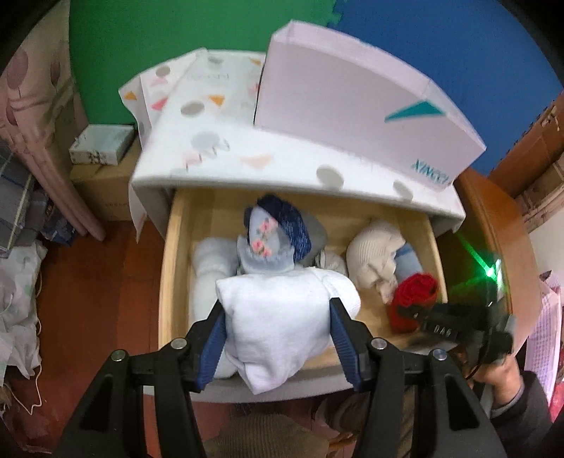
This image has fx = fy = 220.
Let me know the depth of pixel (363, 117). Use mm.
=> About 190 millimeters.
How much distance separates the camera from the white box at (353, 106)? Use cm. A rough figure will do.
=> 18 centimeters.
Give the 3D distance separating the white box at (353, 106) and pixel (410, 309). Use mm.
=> Best guess: 243 millimeters.
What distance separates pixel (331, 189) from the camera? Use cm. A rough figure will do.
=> Maybe 21 centimeters.
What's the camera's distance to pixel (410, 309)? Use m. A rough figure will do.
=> 0.22 meters, roughly.
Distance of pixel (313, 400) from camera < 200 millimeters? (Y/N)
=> N
